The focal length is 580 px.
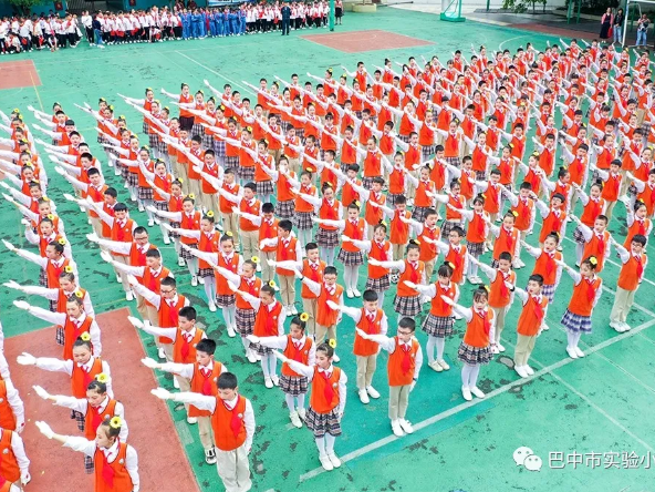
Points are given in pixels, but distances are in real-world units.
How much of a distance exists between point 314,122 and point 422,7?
98.0 feet

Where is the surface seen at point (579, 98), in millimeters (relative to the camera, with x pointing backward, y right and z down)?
(-15668, 6853, -4021)

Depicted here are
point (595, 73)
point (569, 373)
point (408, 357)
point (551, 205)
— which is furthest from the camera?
point (595, 73)

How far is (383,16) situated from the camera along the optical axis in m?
34.6

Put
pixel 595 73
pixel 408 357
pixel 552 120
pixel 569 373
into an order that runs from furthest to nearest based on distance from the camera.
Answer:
pixel 595 73 > pixel 552 120 > pixel 569 373 > pixel 408 357

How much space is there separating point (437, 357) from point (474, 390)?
62 cm

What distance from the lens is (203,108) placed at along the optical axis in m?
13.1

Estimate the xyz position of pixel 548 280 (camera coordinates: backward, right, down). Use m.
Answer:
(-7.39, 2.83, 0.45)

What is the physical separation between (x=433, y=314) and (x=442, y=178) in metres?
4.33

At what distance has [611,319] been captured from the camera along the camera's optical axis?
7935 mm

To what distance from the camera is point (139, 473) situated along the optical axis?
5641mm

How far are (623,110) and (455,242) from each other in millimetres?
9256

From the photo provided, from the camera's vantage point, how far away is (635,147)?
426 inches

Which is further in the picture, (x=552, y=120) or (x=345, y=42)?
(x=345, y=42)

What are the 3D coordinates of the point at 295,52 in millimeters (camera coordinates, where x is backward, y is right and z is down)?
(-24810, -1351, -8287)

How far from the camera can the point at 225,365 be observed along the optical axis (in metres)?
7.16

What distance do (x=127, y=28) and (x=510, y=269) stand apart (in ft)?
82.5

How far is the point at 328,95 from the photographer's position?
15211 mm

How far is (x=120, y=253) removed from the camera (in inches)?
295

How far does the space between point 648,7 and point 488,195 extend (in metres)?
26.7

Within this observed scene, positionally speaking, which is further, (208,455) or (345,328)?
(345,328)

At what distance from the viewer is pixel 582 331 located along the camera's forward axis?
7.18 m

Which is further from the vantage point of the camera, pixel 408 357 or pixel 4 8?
pixel 4 8
